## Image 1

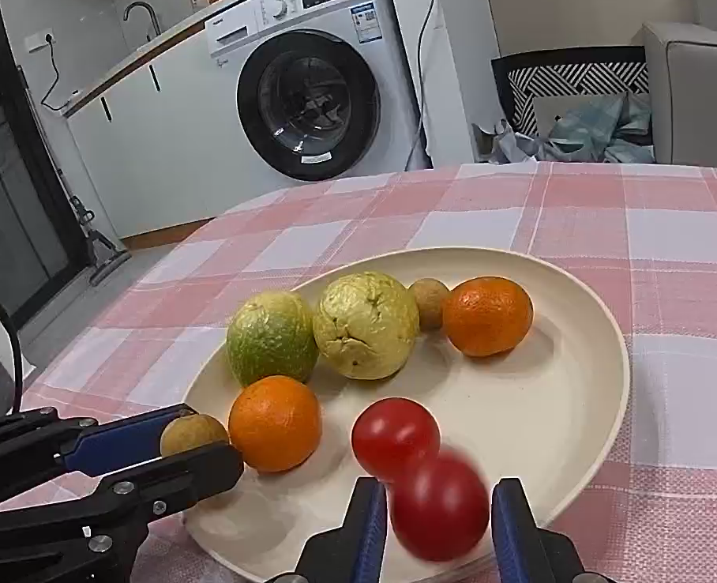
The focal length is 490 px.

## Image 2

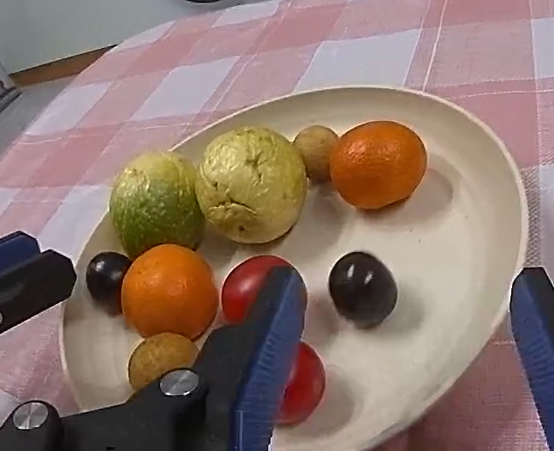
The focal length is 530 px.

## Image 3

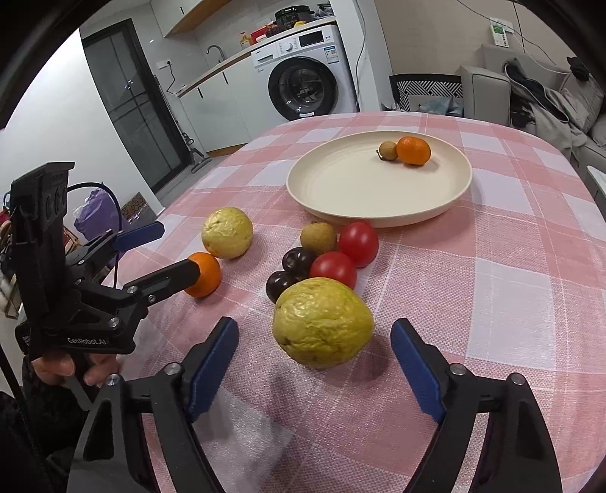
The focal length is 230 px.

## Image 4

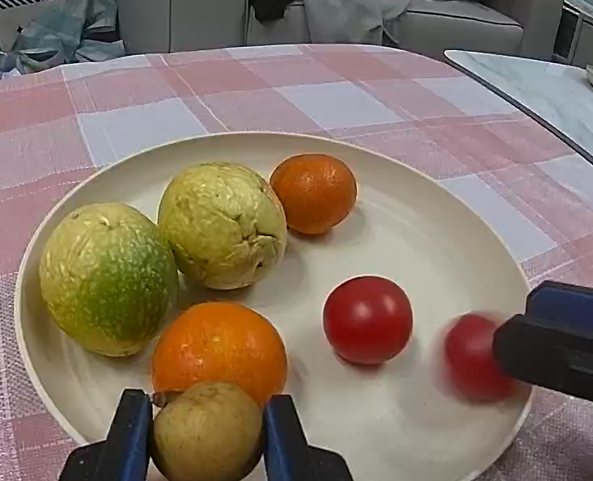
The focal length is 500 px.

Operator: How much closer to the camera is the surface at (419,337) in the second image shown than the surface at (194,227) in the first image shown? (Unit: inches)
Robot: 74 in
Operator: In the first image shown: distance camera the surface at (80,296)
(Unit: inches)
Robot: roughly 85 in
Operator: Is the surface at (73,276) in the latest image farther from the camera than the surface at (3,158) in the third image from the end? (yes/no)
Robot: no
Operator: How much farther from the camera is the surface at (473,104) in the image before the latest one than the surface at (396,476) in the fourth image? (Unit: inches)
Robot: 20 in
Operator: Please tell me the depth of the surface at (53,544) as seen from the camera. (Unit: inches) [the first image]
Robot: roughly 4 in
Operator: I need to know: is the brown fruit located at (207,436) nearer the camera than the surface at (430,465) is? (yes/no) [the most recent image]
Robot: yes
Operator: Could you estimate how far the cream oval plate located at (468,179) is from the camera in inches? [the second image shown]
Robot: roughly 8 in
